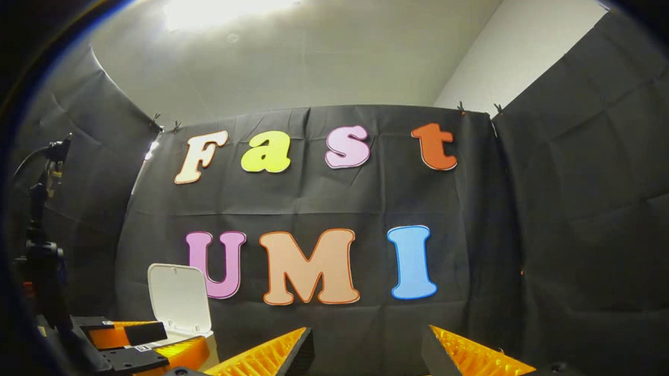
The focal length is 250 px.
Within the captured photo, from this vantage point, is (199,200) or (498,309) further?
(199,200)

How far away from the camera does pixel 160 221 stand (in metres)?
1.084

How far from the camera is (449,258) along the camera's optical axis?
33.79 inches

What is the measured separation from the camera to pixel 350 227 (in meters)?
0.971

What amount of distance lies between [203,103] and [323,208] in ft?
9.248

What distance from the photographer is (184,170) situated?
124.7cm

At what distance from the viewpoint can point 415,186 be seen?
104.6 centimetres

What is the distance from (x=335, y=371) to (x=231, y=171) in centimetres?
113.5

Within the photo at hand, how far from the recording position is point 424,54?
2305 mm

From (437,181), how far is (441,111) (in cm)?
60.4

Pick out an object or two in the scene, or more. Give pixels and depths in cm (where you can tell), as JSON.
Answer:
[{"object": "dark stand", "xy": [43, 247]}, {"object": "raised lid", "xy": [179, 297], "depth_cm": 50.9}]

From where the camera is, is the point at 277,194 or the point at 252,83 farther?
the point at 252,83

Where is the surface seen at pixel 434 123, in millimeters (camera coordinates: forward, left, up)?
(1274, -537, 435)

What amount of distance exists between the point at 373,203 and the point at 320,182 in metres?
0.255

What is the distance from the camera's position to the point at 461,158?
1.123m

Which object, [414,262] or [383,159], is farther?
[383,159]

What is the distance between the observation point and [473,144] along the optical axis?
45.53 inches

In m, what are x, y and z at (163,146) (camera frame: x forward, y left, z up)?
(1.414, 1.190, 0.406)
